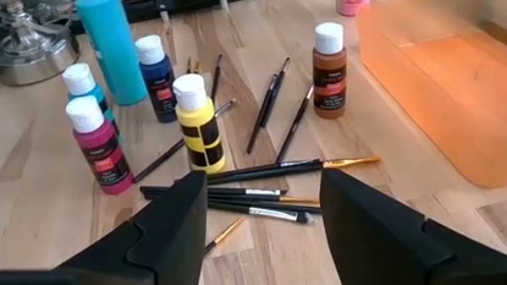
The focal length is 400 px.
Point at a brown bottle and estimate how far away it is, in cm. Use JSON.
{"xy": [329, 54], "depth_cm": 38.2}
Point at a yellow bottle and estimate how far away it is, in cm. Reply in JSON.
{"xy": [196, 116], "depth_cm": 34.5}
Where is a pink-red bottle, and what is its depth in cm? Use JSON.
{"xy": [93, 127], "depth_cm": 34.1}
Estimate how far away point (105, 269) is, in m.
0.057
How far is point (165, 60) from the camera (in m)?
0.426
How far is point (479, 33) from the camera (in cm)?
51.1
